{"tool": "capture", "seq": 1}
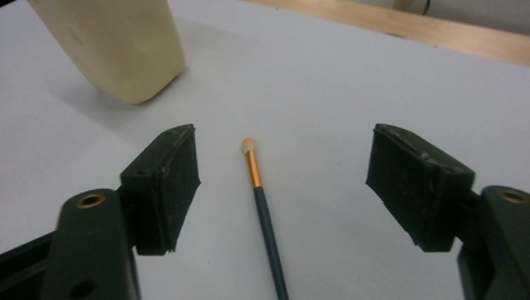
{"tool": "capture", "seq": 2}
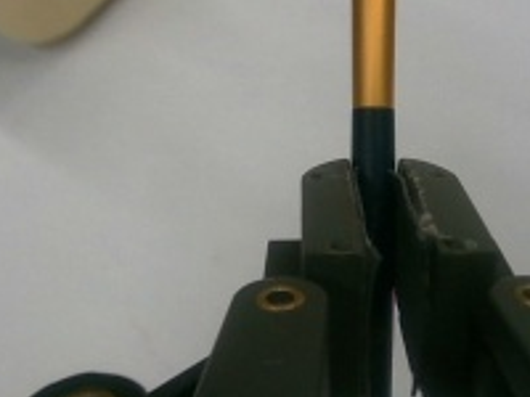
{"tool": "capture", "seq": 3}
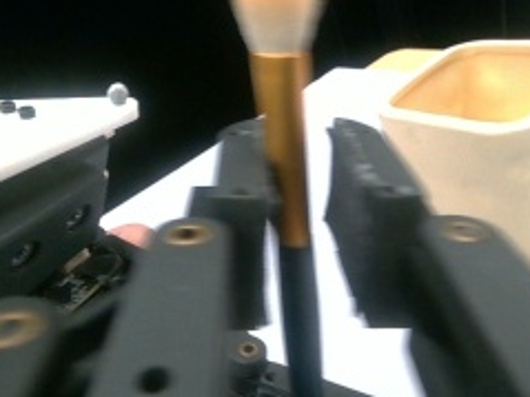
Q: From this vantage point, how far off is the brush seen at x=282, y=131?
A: The brush seen at x=282, y=131 sits about 0.092m away.
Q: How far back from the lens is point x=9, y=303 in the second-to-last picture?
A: About 0.196m.
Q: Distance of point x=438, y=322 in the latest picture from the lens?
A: Approximately 0.070m.
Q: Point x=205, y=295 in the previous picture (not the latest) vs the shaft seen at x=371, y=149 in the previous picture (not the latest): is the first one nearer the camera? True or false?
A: False
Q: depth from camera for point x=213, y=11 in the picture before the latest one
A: I'd estimate 0.244m.
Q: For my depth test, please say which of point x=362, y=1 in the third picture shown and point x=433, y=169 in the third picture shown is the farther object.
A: That would be point x=362, y=1 in the third picture shown.
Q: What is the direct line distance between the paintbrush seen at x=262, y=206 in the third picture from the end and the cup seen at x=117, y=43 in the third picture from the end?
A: The distance is about 0.173m.
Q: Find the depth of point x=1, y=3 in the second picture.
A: 0.221m, roughly.
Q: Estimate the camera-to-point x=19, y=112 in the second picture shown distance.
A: Depth: 0.233m.
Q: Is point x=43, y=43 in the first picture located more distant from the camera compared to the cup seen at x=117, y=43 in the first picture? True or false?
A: True
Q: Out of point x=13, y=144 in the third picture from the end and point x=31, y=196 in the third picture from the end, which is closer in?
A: Going with point x=31, y=196 in the third picture from the end.
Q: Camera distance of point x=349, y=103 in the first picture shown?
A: Roughly 0.254m.
